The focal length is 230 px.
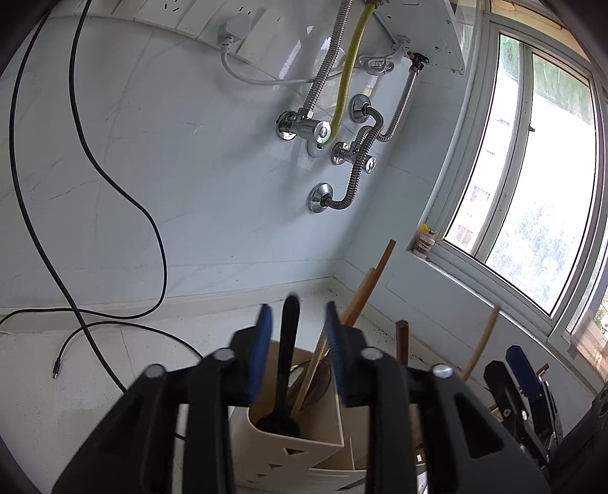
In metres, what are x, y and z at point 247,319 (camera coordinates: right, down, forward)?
(-0.102, 0.125, 0.433)

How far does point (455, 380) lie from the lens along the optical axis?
2.37 inches

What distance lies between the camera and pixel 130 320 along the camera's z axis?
0.28 m

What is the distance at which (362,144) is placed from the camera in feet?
1.19

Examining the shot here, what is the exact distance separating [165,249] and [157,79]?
0.23m

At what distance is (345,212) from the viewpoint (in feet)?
1.83

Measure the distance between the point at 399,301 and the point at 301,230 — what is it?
32.6 cm

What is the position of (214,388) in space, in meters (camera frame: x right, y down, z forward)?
(-0.028, 0.043, 0.062)

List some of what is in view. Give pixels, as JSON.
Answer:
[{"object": "spoon", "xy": [283, 365]}]

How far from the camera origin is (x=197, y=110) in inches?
8.65

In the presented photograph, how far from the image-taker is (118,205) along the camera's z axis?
0.696 ft

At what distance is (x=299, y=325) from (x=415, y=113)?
0.63m

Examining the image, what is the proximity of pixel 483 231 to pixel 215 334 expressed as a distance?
0.70m

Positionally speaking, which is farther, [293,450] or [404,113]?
[404,113]

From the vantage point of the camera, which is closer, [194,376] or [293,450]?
[194,376]

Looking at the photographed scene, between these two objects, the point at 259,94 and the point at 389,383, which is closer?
the point at 389,383

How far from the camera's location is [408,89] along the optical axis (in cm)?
36.5

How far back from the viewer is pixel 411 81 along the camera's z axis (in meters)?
0.36
